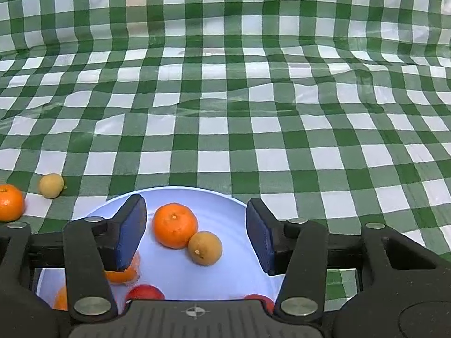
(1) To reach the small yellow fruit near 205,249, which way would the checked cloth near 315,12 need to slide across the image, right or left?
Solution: left
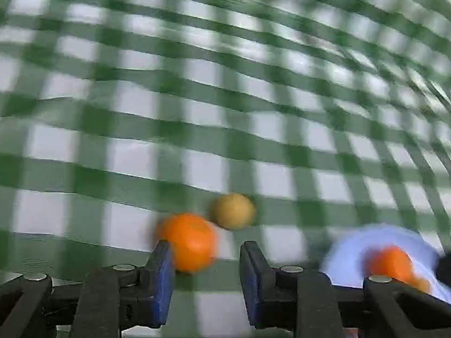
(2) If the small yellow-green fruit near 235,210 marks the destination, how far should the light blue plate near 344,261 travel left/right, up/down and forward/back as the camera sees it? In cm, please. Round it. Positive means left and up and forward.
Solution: (+9, +4, -1)
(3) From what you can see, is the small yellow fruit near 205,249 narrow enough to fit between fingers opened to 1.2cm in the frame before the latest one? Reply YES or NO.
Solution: NO
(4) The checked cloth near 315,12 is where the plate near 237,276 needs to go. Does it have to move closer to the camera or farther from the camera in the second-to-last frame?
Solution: farther
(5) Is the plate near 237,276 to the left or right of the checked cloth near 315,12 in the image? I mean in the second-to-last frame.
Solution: left
